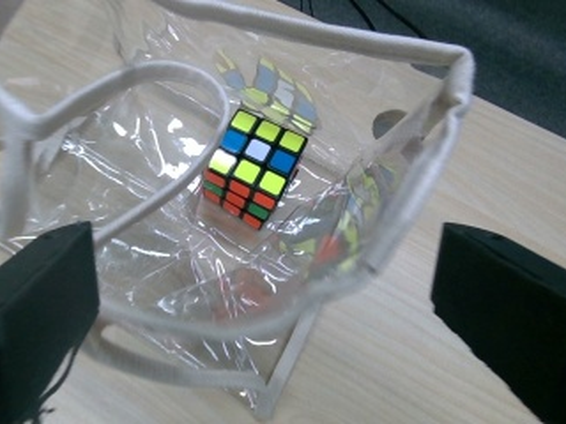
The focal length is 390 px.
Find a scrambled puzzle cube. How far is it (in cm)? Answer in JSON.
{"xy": [252, 172], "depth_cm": 27.2}
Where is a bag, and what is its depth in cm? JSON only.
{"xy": [197, 278], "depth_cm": 28.5}
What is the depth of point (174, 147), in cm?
32.9
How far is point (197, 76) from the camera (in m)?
0.358
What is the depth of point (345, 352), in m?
0.272
